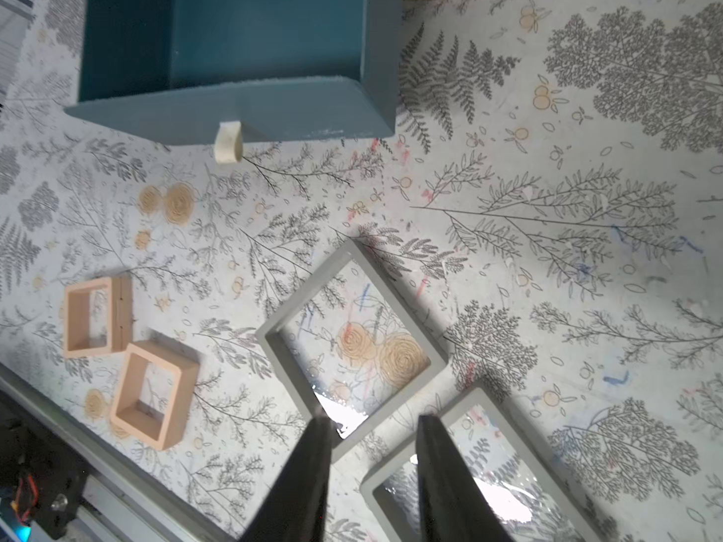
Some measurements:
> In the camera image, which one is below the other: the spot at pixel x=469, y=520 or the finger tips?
The spot at pixel x=469, y=520
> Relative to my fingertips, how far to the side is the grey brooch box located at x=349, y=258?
2.0 cm left
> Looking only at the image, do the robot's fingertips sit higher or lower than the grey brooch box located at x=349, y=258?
Lower
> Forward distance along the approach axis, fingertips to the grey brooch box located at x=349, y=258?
Approx. 16.2 cm
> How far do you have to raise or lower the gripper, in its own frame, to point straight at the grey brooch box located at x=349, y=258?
3.5 cm down
